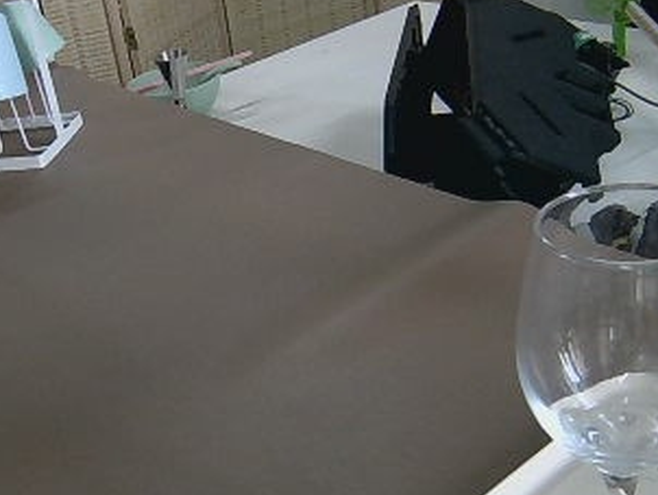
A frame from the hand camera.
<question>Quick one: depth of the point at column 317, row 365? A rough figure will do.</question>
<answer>Depth: 67cm.</answer>
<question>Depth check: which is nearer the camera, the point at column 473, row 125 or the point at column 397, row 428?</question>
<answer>The nearer one is the point at column 397, row 428.</answer>
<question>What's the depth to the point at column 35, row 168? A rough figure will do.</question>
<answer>It's about 106cm away.</answer>
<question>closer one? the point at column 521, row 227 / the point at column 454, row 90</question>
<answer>The point at column 521, row 227 is the nearer one.</answer>
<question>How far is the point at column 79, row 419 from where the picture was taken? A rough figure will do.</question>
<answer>64cm, roughly.</answer>
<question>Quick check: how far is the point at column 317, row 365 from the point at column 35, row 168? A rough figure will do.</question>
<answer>roughly 52cm</answer>
